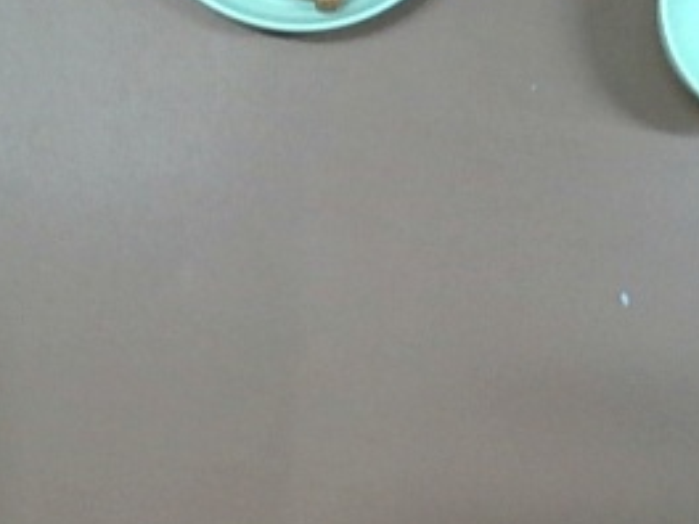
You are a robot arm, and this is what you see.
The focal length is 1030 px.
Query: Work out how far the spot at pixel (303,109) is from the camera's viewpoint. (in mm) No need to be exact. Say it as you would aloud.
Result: Six hundred three millimetres
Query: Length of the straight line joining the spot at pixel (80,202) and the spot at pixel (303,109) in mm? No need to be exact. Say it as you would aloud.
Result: One hundred forty millimetres
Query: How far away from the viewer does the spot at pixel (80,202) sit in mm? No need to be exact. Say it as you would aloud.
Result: Six hundred four millimetres
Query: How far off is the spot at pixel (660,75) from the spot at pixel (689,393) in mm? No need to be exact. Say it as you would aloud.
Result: One hundred eighty-four millimetres
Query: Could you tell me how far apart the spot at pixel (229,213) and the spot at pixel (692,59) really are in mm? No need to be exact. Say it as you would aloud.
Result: Two hundred sixty-nine millimetres
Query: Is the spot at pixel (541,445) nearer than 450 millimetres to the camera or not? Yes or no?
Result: No
